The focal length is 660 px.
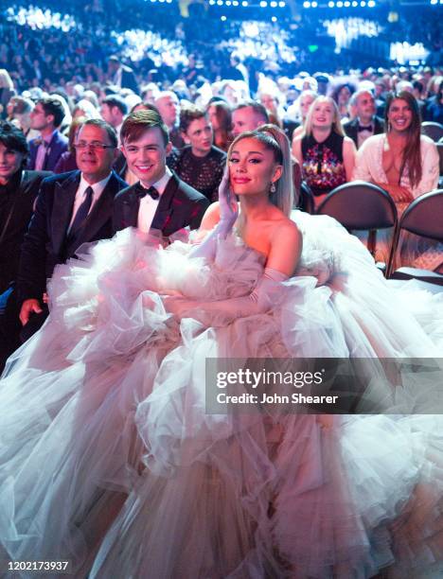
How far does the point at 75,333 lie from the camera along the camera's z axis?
2.41 meters

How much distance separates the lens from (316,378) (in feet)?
7.03

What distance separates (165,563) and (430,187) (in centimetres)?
377

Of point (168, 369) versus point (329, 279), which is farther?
point (329, 279)

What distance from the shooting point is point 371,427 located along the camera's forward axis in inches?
85.1

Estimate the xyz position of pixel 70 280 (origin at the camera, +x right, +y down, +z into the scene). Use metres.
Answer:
(-0.57, -0.03, 2.50)

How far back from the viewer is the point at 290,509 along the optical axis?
1942mm

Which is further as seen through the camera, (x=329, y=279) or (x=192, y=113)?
(x=192, y=113)

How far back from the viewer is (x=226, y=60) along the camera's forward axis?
19625mm

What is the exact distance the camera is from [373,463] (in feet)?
6.68

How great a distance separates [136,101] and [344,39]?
14189 millimetres

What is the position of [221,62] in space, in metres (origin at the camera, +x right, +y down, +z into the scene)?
(0.01, -6.66, 19.42)

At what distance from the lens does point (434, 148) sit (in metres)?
4.99

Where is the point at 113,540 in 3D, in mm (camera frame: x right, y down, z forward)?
(-316, 733, 1930)

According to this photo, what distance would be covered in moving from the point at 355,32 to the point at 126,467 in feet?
65.2

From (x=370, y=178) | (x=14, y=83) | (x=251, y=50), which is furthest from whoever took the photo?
(x=251, y=50)

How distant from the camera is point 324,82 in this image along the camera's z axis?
35.3 feet

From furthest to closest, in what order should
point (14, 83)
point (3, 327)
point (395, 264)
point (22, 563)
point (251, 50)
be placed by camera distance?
point (251, 50)
point (14, 83)
point (395, 264)
point (3, 327)
point (22, 563)

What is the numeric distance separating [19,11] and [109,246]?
12896 millimetres

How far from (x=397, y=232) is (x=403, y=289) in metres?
0.79

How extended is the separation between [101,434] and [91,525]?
279mm

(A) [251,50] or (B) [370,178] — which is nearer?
(B) [370,178]

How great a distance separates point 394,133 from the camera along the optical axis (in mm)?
5062
